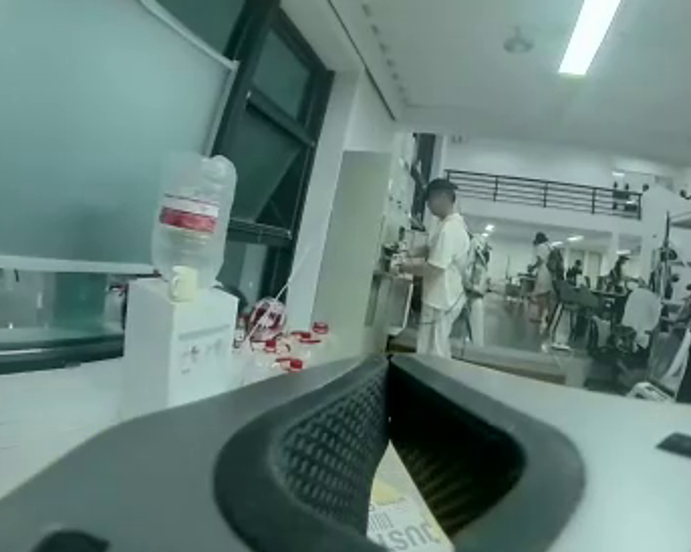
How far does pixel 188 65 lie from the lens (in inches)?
49.65

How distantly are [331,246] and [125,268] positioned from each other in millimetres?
1380

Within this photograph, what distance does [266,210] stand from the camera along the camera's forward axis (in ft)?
7.974

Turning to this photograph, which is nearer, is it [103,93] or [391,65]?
[103,93]

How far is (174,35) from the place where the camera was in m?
1.116

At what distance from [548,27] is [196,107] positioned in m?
2.414

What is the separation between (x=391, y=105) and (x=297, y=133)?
1.463 m

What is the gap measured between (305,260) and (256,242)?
0.435 meters

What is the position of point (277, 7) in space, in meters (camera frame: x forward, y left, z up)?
(1.482, 0.494, 1.684)

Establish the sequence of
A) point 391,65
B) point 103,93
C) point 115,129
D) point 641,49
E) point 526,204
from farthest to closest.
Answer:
point 526,204 > point 391,65 > point 641,49 > point 115,129 > point 103,93

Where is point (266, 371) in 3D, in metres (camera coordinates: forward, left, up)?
(1.612, 0.411, -0.506)

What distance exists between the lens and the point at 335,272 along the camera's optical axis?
90.71 inches

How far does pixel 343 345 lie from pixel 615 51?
3074 millimetres

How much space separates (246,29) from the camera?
1.481 metres

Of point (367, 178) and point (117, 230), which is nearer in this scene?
point (117, 230)

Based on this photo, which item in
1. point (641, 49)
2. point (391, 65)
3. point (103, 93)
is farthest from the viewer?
point (391, 65)

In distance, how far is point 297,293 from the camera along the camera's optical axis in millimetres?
2410

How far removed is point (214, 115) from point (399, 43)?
1722mm

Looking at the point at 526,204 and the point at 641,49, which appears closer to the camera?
the point at 641,49

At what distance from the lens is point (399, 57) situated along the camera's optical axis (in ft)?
7.513

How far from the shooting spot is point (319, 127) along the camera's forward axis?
2.340 m

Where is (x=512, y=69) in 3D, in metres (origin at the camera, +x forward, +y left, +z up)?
(2.022, -1.449, 1.762)

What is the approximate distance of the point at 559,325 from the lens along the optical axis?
13.037ft
